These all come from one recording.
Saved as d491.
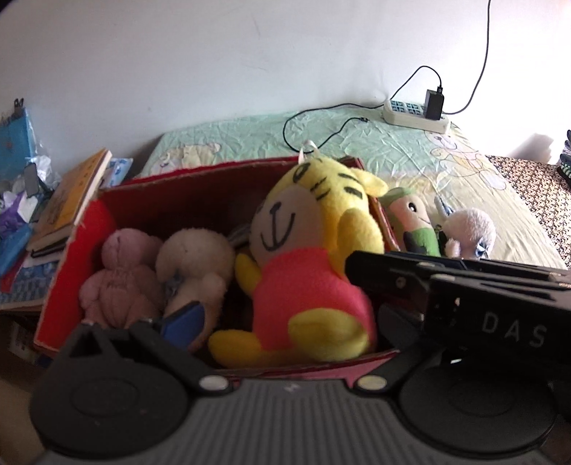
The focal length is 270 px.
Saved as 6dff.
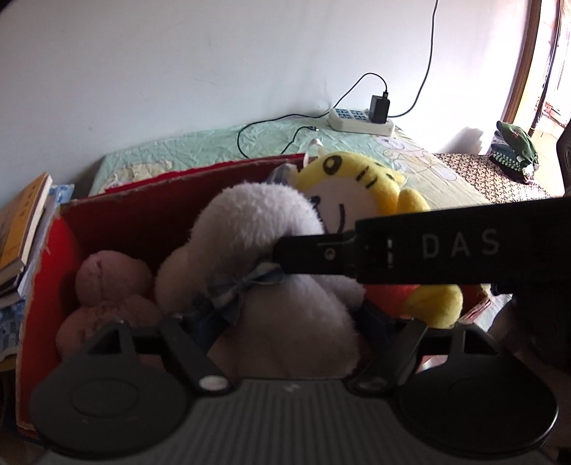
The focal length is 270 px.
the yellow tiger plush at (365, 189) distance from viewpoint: 176 millimetres
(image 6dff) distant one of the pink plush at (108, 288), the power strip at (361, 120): the power strip
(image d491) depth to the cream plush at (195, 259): 213 millimetres
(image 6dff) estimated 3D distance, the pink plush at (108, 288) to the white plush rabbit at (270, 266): 134 millimetres
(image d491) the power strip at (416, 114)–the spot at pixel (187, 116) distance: 568 millimetres
